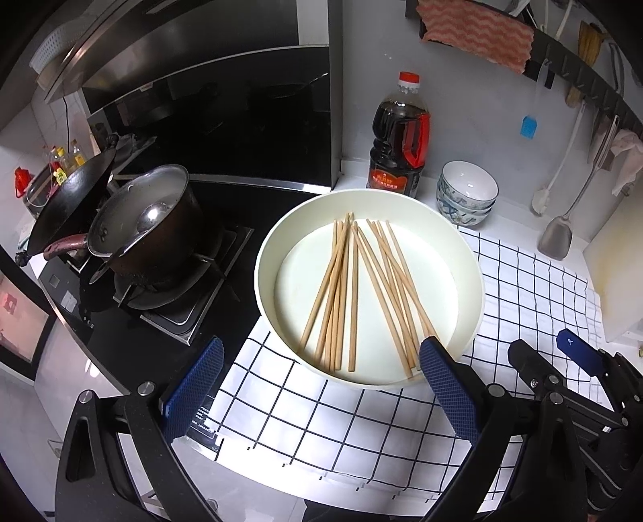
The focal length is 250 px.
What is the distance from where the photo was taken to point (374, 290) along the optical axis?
1.089 ft

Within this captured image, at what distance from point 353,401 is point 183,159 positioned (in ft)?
2.141

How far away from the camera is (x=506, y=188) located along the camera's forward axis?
0.408m

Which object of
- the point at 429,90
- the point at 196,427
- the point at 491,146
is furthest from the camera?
the point at 491,146

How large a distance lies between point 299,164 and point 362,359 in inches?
14.86

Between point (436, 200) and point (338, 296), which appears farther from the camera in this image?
point (436, 200)

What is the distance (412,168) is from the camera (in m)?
0.374

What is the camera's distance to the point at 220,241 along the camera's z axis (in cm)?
36.0

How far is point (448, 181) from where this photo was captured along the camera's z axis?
1.238 feet

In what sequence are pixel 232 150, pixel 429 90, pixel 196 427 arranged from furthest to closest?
pixel 232 150
pixel 429 90
pixel 196 427

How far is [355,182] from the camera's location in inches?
19.97

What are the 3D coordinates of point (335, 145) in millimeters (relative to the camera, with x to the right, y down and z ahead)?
(27, -238, 435)

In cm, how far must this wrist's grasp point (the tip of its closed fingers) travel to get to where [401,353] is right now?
18.8

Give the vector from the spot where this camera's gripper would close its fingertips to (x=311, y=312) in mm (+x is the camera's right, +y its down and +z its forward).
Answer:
(-13, 21, 182)

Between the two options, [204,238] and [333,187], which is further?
[333,187]

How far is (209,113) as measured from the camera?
0.403 m

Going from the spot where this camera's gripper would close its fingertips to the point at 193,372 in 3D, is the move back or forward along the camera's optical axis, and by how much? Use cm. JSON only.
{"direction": "back", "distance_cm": 5.5}

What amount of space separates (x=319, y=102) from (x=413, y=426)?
0.492m

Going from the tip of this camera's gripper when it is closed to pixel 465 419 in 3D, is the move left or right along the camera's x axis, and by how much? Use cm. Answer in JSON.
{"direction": "right", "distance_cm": 4.9}

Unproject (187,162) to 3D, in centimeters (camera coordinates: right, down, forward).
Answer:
(-34.8, -27.5, 53.2)

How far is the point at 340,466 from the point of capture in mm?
217

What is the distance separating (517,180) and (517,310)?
11.06 inches

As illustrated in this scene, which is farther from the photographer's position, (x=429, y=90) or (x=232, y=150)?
(x=232, y=150)

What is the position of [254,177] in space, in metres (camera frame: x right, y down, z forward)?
(-0.152, -0.206, 0.519)

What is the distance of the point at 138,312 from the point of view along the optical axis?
1.075ft

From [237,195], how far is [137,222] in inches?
8.90

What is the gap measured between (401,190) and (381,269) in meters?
0.160
